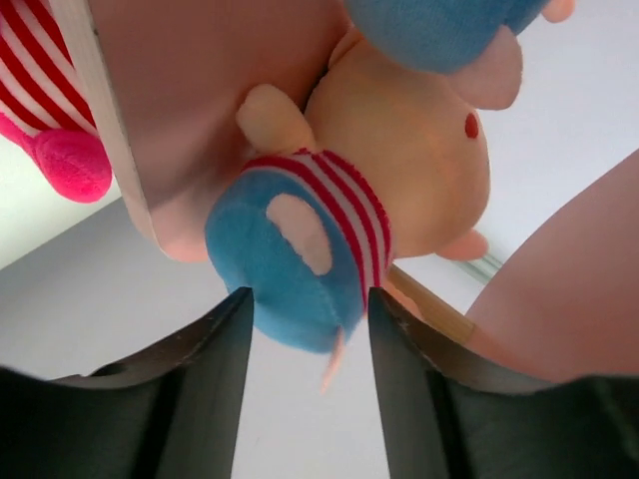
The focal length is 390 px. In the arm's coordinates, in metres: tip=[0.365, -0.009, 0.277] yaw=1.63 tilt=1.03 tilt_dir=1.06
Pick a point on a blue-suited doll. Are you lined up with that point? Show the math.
Blue-suited doll: pixel (328, 248)
Going straight down, the gripper lands at: (212, 225)
Error right in the picture: about 0.016 m
Error up in the picture: about 0.019 m (measured in the arm's xy plane; from this camera angle, the point appears below the landing spot)
Picture right, in the arm's axes = (cos(yaw), sin(yaw)) = (cos(1.63), sin(1.63)) = (-0.059, 0.998)
Picture up, in the arm's axes = (-sin(yaw), cos(yaw)) = (-0.998, -0.059)
Move = error right * picture right + error up * picture up = 0.016 * (-0.059, 0.998) + 0.019 * (-0.998, -0.059) = (-0.020, 0.015) m
Goal = tip + move = (0.365, -0.009) + (-0.020, 0.015) = (0.345, 0.006) m
Distance to move = sqrt((-0.020)^2 + 0.015^2) = 0.025 m
Lined up (within 0.02 m)? 0.025 >= 0.02, so no
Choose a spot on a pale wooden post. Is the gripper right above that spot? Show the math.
Pale wooden post: pixel (429, 304)
Going straight down, the gripper lands at: (212, 225)
Error right in the picture: about 0.044 m
Error up in the picture: about -0.090 m
Picture right, in the arm's axes = (cos(yaw), sin(yaw)) = (cos(1.63), sin(1.63)) = (-0.059, 0.998)
Picture up, in the arm's axes = (-sin(yaw), cos(yaw)) = (-0.998, -0.059)
Move = error right * picture right + error up * picture up = 0.044 * (-0.059, 0.998) + (-0.090) * (-0.998, -0.059) = (0.087, 0.049) m
Goal = tip + move = (0.365, -0.009) + (0.087, 0.049) = (0.452, 0.040) m
Distance to move = sqrt(0.087^2 + 0.049^2) = 0.100 m
Lined up (within 0.02 m)? 0.100 >= 0.02, so no
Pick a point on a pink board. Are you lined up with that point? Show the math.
Pink board: pixel (201, 100)
Going straight down, the gripper lands at: (212, 225)
Error right in the picture: about 0.029 m (measured in the arm's xy plane; from this camera angle, the point appears left of the landing spot)
Error up in the picture: about 0.033 m
Picture right, in the arm's axes = (cos(yaw), sin(yaw)) = (cos(1.63), sin(1.63)) = (-0.059, 0.998)
Picture up, in the arm's axes = (-sin(yaw), cos(yaw)) = (-0.998, -0.059)
Move = error right * picture right + error up * picture up = 0.029 * (-0.059, 0.998) + 0.033 * (-0.998, -0.059) = (-0.035, 0.027) m
Goal = tip + move = (0.365, -0.009) + (-0.035, 0.027) = (0.330, 0.018) m
Distance to move = sqrt((-0.035)^2 + 0.027^2) = 0.044 m
Lined up (within 0.02 m)? 0.044 >= 0.02, so no
